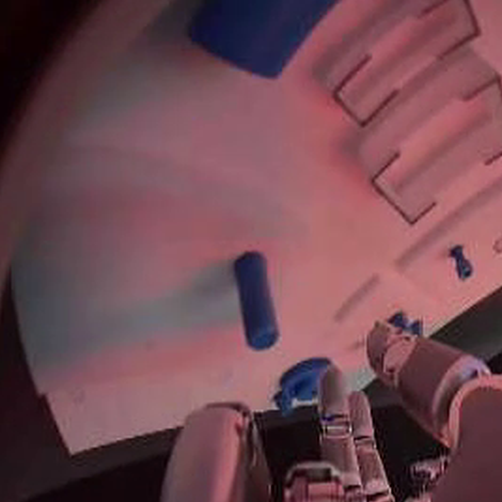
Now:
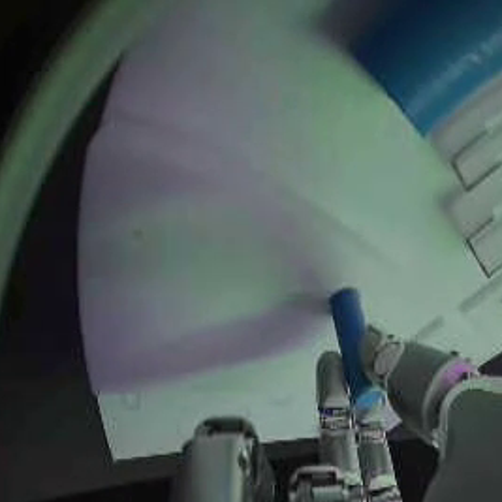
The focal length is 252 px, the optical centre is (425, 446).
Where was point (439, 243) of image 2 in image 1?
[352, 193]
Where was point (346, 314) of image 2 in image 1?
[253, 280]
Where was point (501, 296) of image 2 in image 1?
[440, 249]
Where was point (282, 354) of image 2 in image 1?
[208, 330]
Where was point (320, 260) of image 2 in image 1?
[224, 229]
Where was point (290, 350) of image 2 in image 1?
[215, 325]
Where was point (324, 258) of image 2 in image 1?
[227, 226]
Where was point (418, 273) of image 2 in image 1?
[335, 229]
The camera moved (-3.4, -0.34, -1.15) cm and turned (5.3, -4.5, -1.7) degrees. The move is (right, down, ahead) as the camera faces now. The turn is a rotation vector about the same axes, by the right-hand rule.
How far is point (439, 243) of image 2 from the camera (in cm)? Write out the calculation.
Same point in image 1: (352, 193)
Lens distortion: too large to triangulate
Estimated depth ≈ 12.7 cm
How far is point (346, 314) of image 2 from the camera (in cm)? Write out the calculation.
Same point in image 1: (253, 280)
Lens distortion: too large to triangulate
Estimated depth ≈ 11.5 cm
